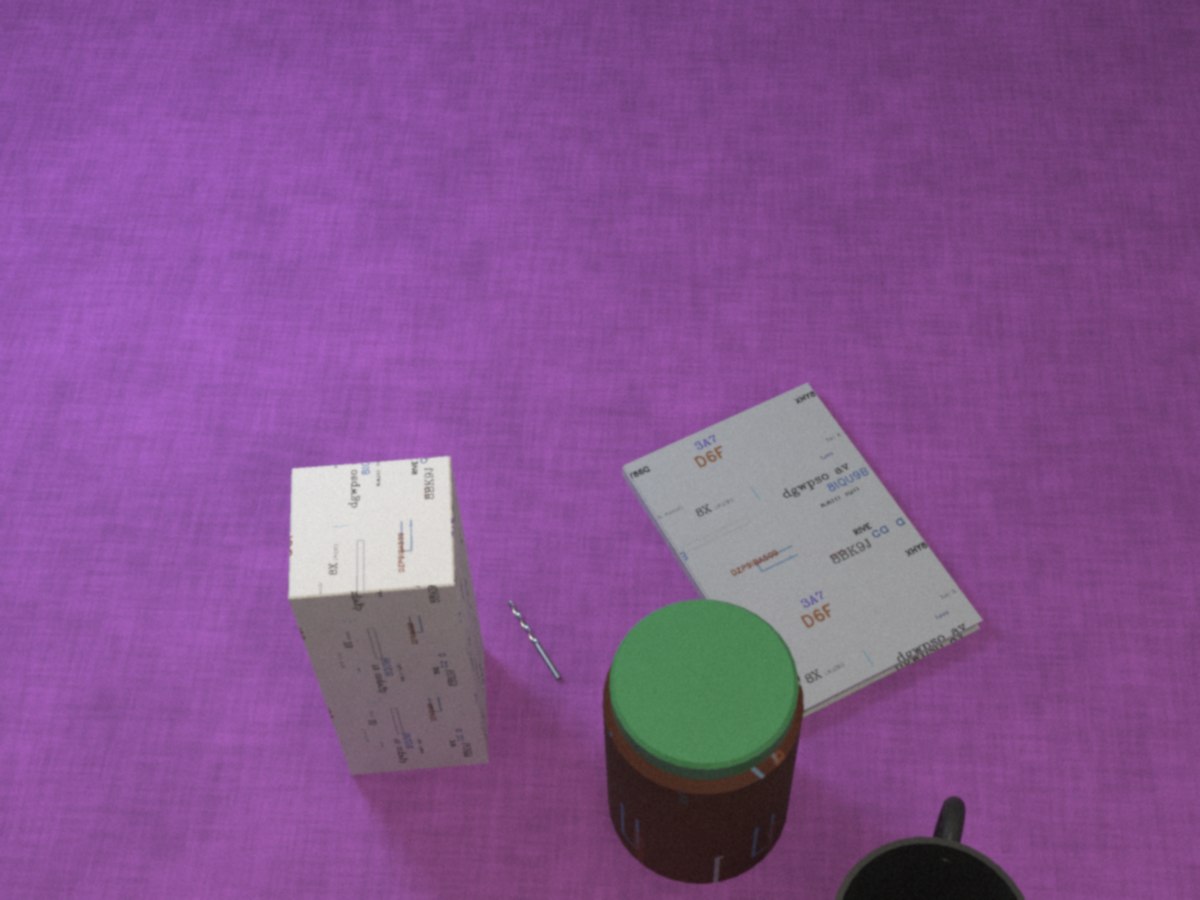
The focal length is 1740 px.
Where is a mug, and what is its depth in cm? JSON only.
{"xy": [930, 867], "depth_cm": 77.5}
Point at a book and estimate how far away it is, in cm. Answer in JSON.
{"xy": [803, 543], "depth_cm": 94.2}
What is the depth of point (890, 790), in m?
0.871
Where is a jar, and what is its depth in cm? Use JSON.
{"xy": [701, 739], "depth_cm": 74.3}
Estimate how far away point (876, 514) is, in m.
0.951
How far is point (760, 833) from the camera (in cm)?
81.2
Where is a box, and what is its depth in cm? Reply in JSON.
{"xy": [390, 612], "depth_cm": 74.8}
